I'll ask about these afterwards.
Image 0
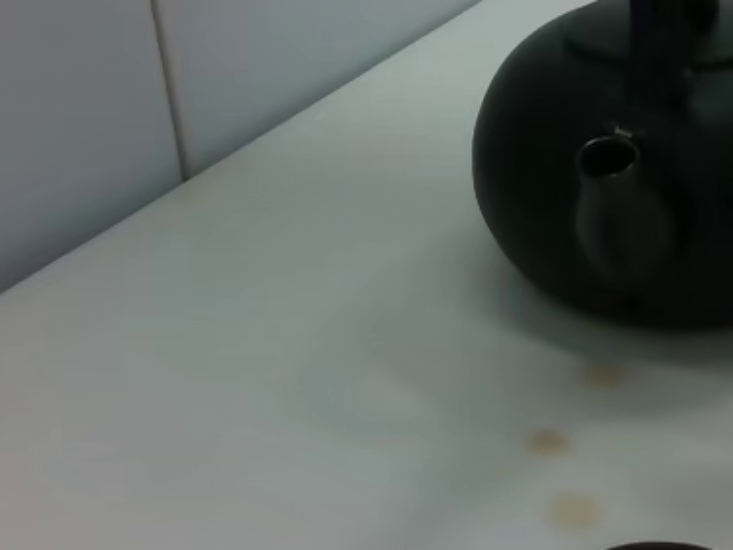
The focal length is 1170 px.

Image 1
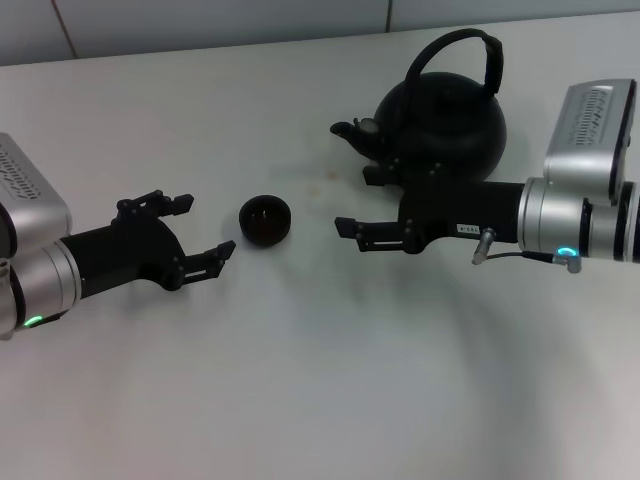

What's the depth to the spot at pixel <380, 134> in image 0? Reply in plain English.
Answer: Around 20.9 inches.
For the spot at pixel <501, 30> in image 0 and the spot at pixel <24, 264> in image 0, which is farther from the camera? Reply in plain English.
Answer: The farther one is the spot at pixel <501, 30> in image 0.
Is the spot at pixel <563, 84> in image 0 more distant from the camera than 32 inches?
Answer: No.
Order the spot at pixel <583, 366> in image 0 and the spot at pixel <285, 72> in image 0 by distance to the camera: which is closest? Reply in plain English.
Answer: The spot at pixel <583, 366> in image 0 is closer to the camera.
